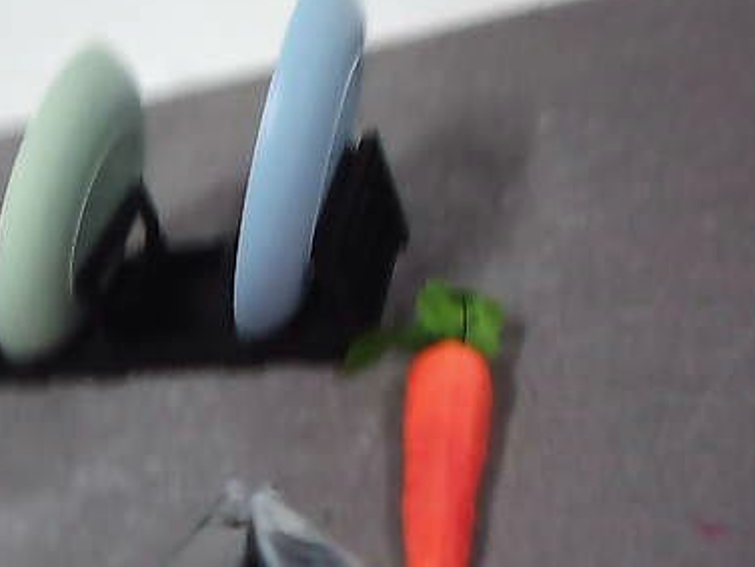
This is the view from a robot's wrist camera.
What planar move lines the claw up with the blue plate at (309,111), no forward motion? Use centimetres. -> right by 2.5; up by 2.4
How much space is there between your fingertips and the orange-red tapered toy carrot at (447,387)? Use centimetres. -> 28.8
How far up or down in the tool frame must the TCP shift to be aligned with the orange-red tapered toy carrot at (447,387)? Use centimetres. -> down by 9.5
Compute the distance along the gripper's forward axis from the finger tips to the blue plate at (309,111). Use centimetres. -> 28.3
